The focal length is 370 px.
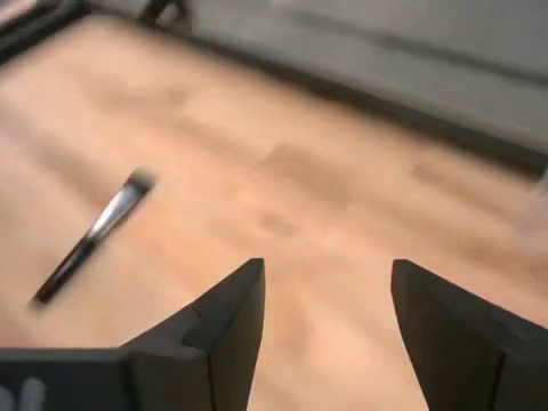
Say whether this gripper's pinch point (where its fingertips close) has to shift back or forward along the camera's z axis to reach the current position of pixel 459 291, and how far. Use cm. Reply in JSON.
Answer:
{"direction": "back", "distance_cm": 2.9}

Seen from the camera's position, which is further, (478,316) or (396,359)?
(396,359)

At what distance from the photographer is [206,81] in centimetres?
42.9

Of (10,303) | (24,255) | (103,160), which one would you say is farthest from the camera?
(103,160)

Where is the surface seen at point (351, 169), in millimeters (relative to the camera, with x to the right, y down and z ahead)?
(67, -31, 318)

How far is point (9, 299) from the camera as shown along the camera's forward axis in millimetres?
298

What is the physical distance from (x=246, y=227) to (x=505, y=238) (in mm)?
194

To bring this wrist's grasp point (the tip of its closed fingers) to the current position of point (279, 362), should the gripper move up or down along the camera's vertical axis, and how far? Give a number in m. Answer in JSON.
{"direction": "down", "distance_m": 0.081}

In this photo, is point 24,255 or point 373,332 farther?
point 24,255

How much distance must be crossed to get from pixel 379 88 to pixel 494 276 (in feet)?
0.65

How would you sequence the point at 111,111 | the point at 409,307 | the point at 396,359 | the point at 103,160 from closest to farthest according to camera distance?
the point at 409,307
the point at 396,359
the point at 103,160
the point at 111,111

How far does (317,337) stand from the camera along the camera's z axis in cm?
24.0

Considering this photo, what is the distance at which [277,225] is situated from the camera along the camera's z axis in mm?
297

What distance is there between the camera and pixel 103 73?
475 millimetres

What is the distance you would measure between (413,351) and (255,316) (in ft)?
0.13

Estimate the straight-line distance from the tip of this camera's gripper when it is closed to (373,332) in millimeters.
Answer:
150

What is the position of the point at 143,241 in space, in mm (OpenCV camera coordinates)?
(-107, 29, 309)

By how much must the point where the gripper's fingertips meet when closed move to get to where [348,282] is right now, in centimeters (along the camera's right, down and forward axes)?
(3.6, 3.5, 15.0)

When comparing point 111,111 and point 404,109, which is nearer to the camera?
point 404,109

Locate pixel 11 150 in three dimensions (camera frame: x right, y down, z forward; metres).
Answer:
(-0.281, -0.060, 0.410)

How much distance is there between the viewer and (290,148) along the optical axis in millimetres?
345

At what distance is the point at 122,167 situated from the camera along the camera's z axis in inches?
14.43

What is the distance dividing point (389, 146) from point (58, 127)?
0.36 m

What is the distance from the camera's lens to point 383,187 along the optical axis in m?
0.30

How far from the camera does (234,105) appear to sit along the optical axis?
39.6 centimetres

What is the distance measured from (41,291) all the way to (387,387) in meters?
0.26

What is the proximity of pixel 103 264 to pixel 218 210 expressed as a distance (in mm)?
100
